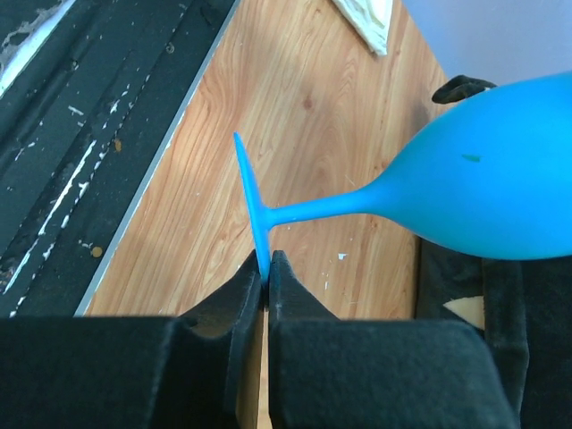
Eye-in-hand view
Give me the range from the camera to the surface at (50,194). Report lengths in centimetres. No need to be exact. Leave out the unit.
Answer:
21
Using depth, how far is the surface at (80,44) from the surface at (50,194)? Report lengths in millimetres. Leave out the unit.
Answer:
102
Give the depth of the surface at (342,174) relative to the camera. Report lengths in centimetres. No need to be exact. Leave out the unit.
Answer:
41
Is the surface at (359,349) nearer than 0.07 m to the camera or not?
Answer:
yes
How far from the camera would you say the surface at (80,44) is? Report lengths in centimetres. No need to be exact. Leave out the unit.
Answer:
23
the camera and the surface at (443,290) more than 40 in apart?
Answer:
no
